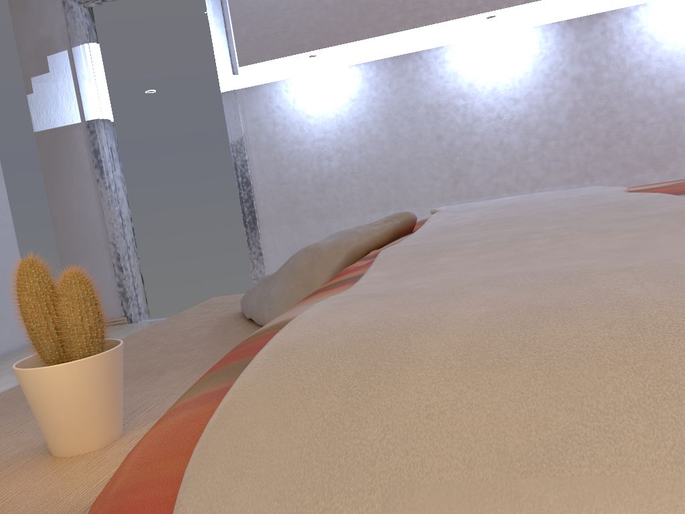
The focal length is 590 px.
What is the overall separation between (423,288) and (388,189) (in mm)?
2872

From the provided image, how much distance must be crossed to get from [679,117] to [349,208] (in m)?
1.75

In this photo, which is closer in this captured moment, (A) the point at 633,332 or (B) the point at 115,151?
(A) the point at 633,332

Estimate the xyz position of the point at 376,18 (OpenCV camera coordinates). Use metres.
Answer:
(0.17, -1.21, 3.01)

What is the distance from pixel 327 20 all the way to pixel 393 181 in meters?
0.91

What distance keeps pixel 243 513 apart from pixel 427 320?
169 millimetres

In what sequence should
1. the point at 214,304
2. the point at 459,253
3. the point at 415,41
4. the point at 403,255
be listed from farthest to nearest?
the point at 415,41, the point at 214,304, the point at 403,255, the point at 459,253

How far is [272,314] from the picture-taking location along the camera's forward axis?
4.54ft

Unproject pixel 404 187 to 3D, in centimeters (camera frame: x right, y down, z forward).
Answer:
(35, -39, 331)

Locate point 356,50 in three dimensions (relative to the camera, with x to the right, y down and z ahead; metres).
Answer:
(0.07, -1.13, 3.24)

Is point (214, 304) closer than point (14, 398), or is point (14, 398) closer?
point (14, 398)

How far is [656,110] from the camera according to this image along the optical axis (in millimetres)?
2969

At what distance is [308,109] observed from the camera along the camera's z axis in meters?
3.38

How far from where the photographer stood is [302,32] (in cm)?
311

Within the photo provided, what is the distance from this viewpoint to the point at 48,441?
81cm

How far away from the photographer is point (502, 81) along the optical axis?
3120 millimetres

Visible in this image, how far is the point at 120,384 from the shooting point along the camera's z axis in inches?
33.2

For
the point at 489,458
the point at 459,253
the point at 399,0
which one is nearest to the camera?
the point at 489,458

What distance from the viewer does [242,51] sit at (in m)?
3.20

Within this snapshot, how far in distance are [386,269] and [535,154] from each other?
106 inches

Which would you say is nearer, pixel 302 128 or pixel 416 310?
pixel 416 310

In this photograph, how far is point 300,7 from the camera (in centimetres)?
310

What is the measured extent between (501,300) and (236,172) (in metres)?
3.25
